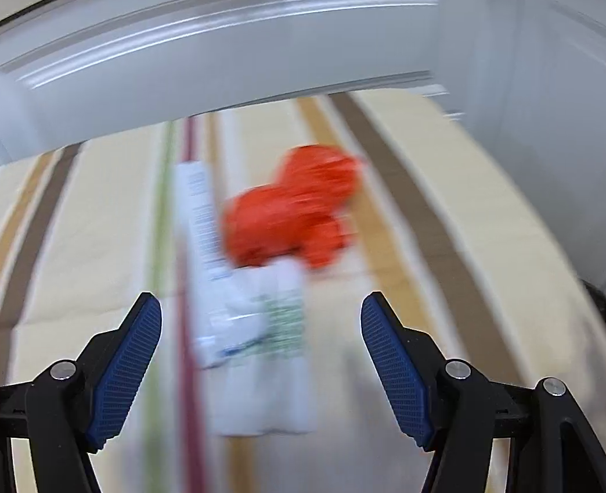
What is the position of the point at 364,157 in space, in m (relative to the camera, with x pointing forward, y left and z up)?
(0.268, -0.048, 0.067)

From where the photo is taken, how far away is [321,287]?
0.20 meters

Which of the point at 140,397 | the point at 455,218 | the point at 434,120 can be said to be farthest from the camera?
the point at 434,120

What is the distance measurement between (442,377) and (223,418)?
11.0 centimetres

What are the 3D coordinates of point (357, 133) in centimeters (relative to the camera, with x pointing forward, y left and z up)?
(29.1, -4.7, 9.4)

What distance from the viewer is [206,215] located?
19.4 cm

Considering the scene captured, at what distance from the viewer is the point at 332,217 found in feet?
0.66

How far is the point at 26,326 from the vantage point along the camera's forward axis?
0.18 meters

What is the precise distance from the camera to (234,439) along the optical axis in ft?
0.48

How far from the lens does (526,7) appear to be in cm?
38.4

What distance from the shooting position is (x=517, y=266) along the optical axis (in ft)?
0.64

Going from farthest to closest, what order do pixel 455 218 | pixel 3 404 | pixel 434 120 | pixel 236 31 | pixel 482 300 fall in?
pixel 236 31 → pixel 434 120 → pixel 455 218 → pixel 482 300 → pixel 3 404

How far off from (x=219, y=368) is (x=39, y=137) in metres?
0.44

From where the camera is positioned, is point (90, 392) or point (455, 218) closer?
point (90, 392)

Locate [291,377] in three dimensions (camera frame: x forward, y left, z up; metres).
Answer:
(0.154, 0.004, -0.059)

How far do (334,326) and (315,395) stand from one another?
3.8 cm

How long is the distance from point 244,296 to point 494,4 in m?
0.62

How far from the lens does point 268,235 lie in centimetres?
18.2

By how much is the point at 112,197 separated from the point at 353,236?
18.9cm

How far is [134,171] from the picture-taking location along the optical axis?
0.910 ft

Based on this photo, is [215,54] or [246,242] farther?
[215,54]

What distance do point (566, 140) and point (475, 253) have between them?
0.41 meters

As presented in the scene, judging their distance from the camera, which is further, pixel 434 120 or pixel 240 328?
pixel 434 120
